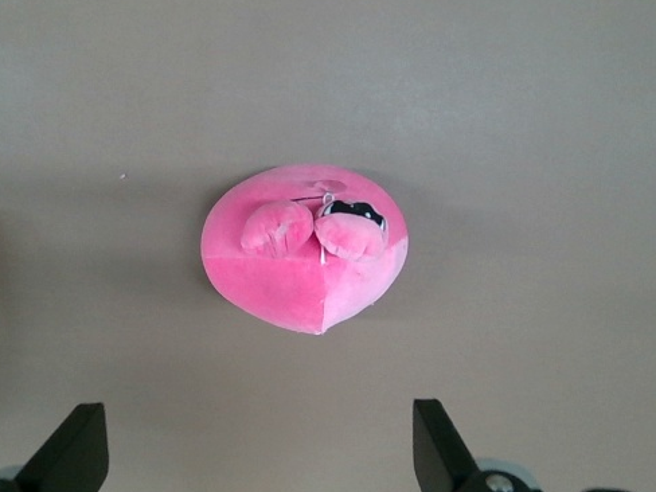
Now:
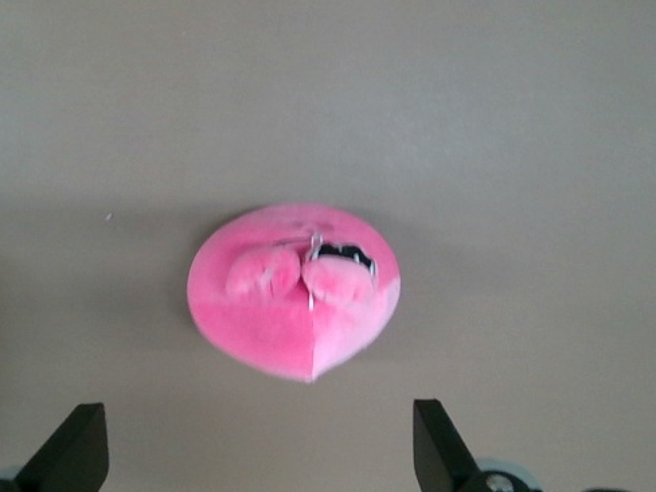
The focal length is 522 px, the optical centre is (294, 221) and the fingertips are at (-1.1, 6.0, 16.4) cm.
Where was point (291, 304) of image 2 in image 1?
[303, 258]
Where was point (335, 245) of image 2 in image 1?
[347, 202]
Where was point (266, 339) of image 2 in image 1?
[278, 293]
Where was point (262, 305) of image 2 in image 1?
[276, 259]
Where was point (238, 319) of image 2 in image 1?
[251, 273]
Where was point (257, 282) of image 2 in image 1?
[271, 236]
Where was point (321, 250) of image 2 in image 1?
[334, 207]
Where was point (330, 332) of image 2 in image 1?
[340, 287]
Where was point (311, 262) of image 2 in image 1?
[324, 218]
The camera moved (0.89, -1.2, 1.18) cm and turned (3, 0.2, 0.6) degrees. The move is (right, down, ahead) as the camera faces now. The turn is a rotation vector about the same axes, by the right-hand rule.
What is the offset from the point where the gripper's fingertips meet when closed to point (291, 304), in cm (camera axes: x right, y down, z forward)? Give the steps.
In image 1: (303, 258)
Lens distortion: small
With the camera's turn undone = (303, 258) rotated by (-3, -0.2, -0.6) degrees = (302, 286)
Shift in y = 286 − 304 = -18 px
Pixels from centre = 286 − 221 = 65 px
Depth = (focal length × move down − pixels from centre × move ahead) / shift = (522 × (-1.2) − 65 × 1.18) / (-18) = (-626.4 − 76.7) / (-18) = -703.1 / (-18) = 39.1 cm
Right of the camera = (x − centre x) × depth / focal length = (291 − 294) × 39.1 / 522 = -0.2 cm
Down from the camera = (y − centre y) × depth / focal length = (304 − 221) × 39.1 / 522 = 6.2 cm
From the fingertips = (right, down, depth) − fingertips = (-0.2, 6.2, 39.1) − (-1.1, 6.0, 16.4) = (0.9, 0.2, 22.7) cm
Between the fingers? no
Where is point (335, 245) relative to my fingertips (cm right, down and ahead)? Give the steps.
In image 1: (347, 202)
Lens distortion: small
With the camera's turn undone = (347, 202) rotated by (-3, -0.2, -0.6) degrees = (345, 229)
Shift in y = 229 − 245 = -16 px
Pixels from centre = 229 − 221 = 8 px
Depth = (focal length × move down − pixels from centre × move ahead) / shift = (522 × (-1.2) − 8 × 1.18) / (-16) = (-626.4 − 9.44) / (-16) = -635.84 / (-16) = 39.7 cm
Right of the camera = (x − centre x) × depth / focal length = (335 − 294) × 39.7 / 522 = 3.1 cm
Down from the camera = (y − centre y) × depth / focal length = (245 − 221) × 39.7 / 522 = 1.8 cm
From the fingertips = (right, down, depth) − fingertips = (3.1, 1.8, 39.7) − (-1.1, 6.0, 16.4) = (4.2, -4.2, 23.3) cm
Between the fingers? no
